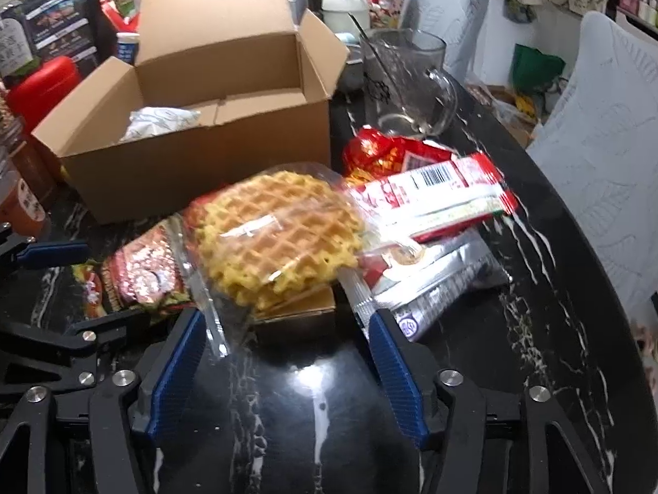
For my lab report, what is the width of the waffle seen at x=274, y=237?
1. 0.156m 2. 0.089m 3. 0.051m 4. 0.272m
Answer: 2. 0.089m
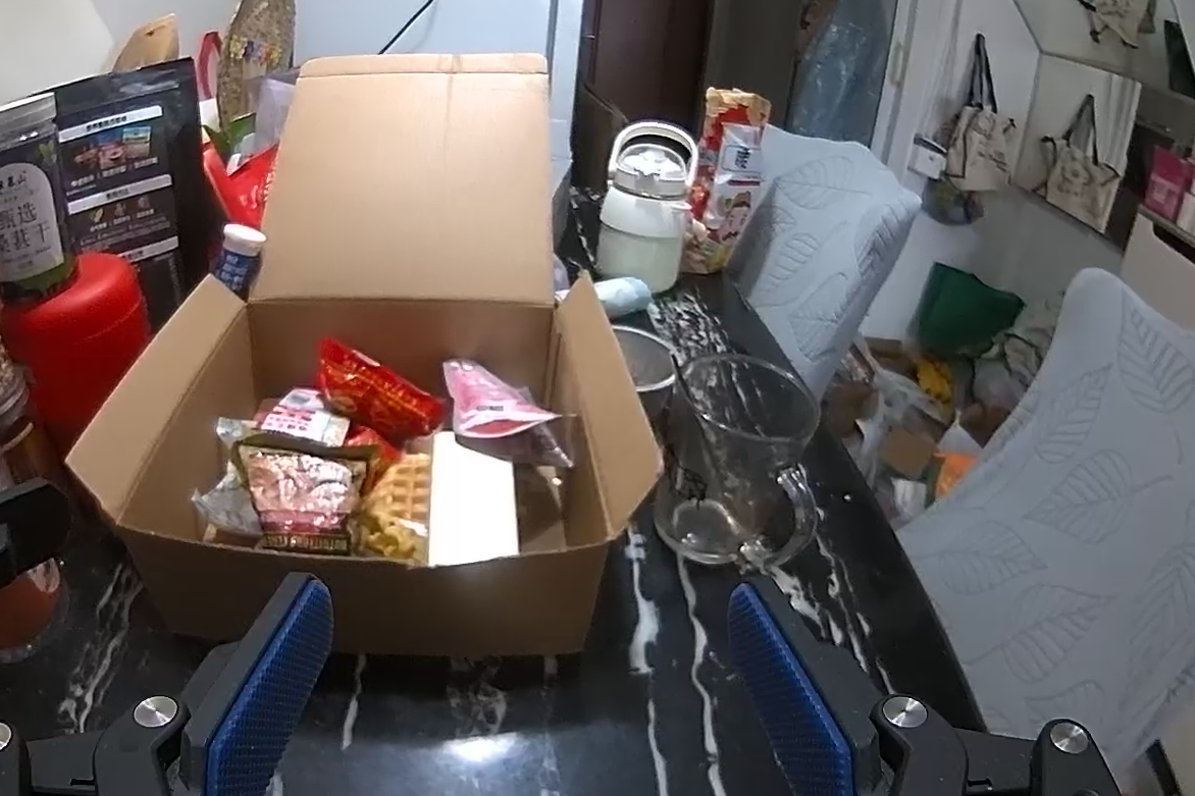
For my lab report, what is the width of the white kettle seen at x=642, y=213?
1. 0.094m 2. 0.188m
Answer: 1. 0.094m
